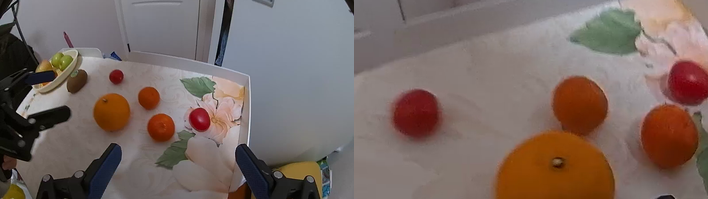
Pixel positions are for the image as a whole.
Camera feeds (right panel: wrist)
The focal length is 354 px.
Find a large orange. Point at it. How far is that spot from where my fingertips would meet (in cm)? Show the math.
Where the fingertips would meet: pixel (501, 187), depth ~ 13.1 cm
Large orange: pixel (554, 188), depth ~ 14.9 cm
Ahead = object depth - fingertip depth = 14.9 - 13.1 = 1.8 cm
Right of the fingertips ~ 2.3 cm
Down from the fingertips ~ 0.6 cm
Distance = sqrt(ahead**2 + right**2 + down**2) = sqrt(1.8**2 + 2.3**2 + 0.6**2) = 3.0 cm
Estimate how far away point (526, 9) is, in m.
0.274
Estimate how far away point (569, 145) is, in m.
0.163
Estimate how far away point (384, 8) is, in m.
1.154
